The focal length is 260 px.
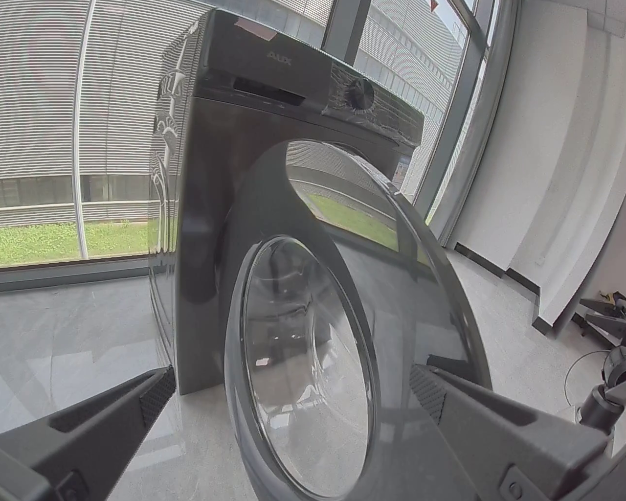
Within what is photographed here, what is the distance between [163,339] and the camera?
0.643 meters

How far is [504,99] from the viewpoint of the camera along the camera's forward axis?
1.867 m

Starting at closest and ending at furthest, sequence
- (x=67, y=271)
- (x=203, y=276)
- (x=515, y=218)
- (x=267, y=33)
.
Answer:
(x=267, y=33)
(x=203, y=276)
(x=67, y=271)
(x=515, y=218)

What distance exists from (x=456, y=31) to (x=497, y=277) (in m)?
2.194

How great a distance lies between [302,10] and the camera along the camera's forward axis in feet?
2.722

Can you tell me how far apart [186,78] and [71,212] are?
0.836m

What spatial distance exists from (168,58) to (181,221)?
362mm

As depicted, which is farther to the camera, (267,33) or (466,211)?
(466,211)

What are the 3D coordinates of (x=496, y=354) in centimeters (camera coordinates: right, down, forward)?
(98.4, 55.2, 115.5)

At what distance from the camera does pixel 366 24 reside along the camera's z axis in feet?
3.120

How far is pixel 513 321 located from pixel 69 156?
8.417 feet

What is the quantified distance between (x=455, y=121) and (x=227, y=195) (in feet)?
7.611

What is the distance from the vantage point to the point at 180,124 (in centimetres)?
30.1

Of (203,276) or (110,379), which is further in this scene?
(110,379)

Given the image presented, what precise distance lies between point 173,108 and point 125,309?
77.1 centimetres

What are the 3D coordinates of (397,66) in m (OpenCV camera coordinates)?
(0.512, -1.049, 1.238)

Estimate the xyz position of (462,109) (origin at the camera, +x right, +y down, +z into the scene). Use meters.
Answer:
(1.337, -1.210, 1.899)

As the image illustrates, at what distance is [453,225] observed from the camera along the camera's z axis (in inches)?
98.05

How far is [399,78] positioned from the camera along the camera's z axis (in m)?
1.303

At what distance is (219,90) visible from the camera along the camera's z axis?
288mm

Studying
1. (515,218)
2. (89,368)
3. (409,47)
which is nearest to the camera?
(89,368)

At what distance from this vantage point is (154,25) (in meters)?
0.563

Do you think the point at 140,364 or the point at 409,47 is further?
the point at 409,47
